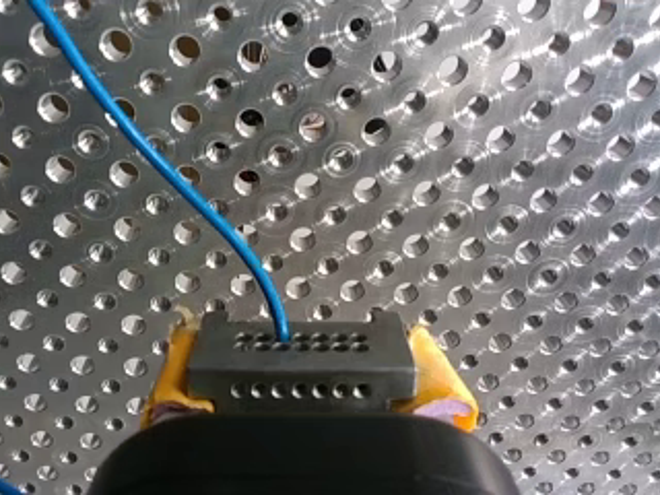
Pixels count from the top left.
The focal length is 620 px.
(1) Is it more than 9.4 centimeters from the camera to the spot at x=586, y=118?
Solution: Yes.
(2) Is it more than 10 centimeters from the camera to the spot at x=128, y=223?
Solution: Yes.
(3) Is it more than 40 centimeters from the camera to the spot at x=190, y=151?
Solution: No.
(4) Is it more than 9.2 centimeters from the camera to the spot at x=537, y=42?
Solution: Yes.
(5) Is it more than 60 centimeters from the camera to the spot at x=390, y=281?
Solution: No.
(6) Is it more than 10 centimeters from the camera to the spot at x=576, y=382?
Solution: Yes.
